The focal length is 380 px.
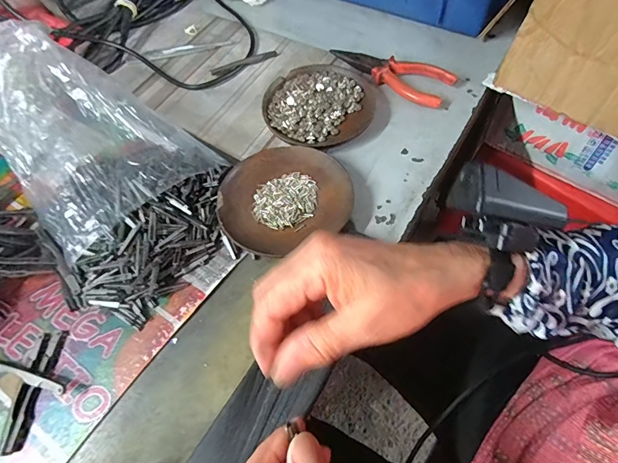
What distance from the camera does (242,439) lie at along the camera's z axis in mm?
254

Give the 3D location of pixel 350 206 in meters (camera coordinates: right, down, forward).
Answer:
(0.037, -0.022, 0.323)

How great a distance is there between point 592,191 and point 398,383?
14.15 inches

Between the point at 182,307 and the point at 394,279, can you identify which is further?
the point at 182,307

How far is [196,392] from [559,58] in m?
0.435

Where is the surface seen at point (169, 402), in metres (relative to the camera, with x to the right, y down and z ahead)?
(-0.095, 0.120, 0.280)

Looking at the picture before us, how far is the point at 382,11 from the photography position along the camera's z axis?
0.483m

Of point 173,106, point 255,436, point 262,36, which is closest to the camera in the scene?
point 255,436

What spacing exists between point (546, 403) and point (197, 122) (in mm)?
432

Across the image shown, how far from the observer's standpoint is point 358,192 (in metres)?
0.348

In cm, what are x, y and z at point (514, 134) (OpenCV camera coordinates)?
(27.7, -13.0, 47.7)

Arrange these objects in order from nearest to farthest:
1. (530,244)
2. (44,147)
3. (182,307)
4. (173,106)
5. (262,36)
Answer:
(530,244) → (182,307) → (44,147) → (173,106) → (262,36)

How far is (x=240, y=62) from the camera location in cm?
45.6

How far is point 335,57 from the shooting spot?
1.444 feet

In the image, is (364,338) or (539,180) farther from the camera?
(539,180)

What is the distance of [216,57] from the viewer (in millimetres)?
472

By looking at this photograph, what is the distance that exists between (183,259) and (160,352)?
0.241 feet

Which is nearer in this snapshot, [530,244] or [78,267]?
[530,244]

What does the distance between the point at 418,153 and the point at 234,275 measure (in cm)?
20.9

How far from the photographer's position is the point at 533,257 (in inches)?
8.78

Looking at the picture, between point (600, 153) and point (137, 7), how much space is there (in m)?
0.600

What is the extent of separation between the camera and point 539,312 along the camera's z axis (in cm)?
22.6

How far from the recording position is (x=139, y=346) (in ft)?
0.989
